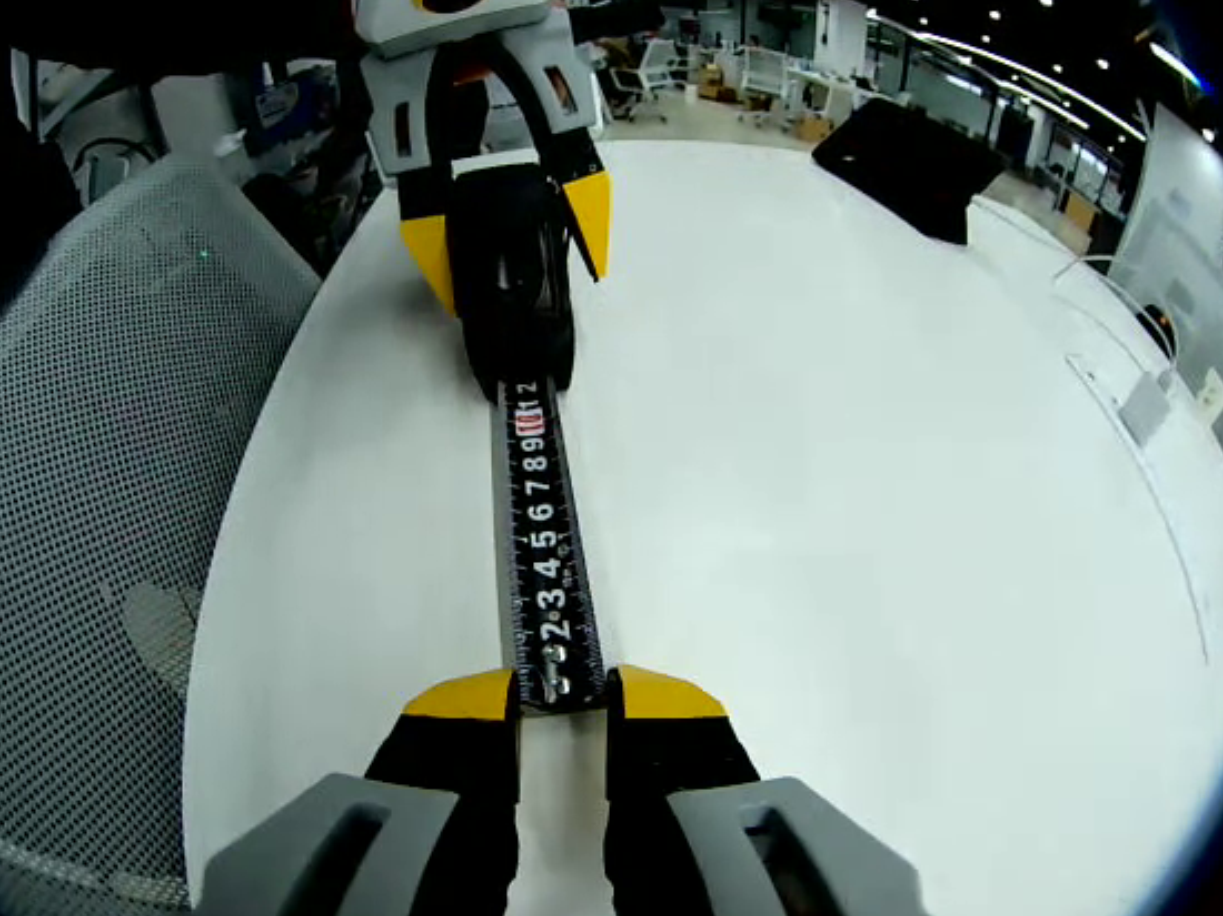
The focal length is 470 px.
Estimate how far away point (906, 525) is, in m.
0.150
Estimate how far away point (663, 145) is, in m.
0.469
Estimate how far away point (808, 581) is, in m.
0.141
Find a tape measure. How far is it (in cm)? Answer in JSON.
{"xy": [552, 612], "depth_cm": 12.8}
